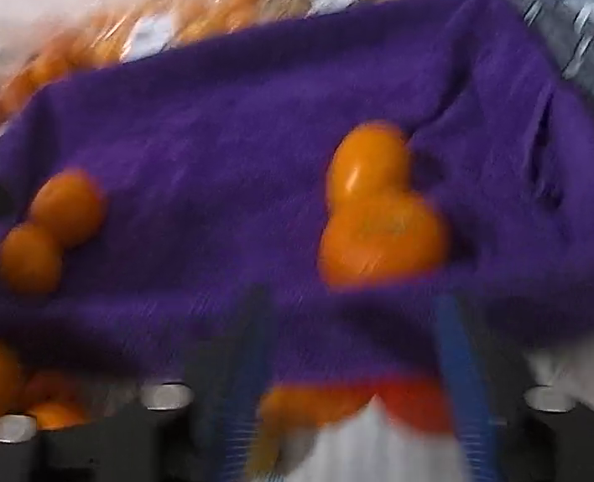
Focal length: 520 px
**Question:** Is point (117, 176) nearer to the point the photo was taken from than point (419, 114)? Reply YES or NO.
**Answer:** NO

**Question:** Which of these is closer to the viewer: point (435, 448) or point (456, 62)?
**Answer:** point (435, 448)

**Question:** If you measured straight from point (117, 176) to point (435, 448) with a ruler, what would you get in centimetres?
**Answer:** 22.8 cm

